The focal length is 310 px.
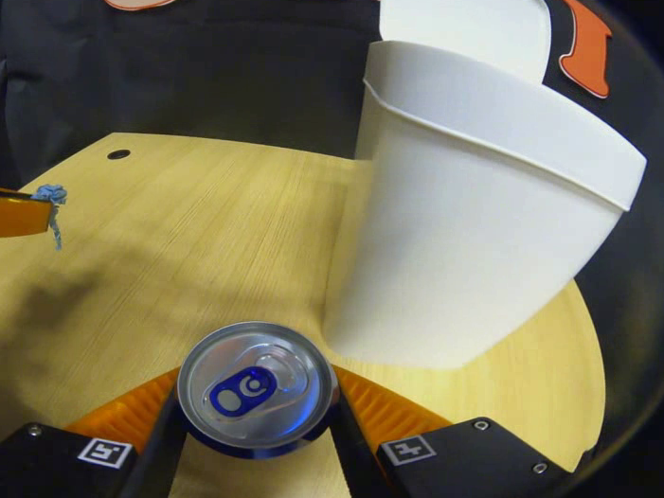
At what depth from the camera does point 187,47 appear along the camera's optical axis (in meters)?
0.436

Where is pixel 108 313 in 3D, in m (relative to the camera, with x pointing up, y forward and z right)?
(-0.068, 0.207, -0.191)

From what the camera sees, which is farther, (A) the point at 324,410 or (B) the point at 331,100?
(B) the point at 331,100

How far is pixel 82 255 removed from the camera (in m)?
0.247

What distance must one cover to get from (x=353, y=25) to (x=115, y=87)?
572 millimetres

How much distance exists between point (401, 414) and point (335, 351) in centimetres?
13.9

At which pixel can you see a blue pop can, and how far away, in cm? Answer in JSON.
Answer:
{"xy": [255, 387], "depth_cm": 10.8}

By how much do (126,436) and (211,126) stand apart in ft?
2.211

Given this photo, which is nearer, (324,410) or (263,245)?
(324,410)

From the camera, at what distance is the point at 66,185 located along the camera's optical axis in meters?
0.338

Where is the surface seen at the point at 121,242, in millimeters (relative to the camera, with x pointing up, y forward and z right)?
(7, 275, -229)

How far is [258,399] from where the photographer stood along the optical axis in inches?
4.14

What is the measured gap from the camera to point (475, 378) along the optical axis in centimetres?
23.4

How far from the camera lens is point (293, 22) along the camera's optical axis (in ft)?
1.279

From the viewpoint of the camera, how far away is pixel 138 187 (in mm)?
360

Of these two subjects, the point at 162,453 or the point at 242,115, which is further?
the point at 242,115

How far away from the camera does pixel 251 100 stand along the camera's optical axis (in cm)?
53.4

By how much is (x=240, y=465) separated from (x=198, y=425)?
0.330ft
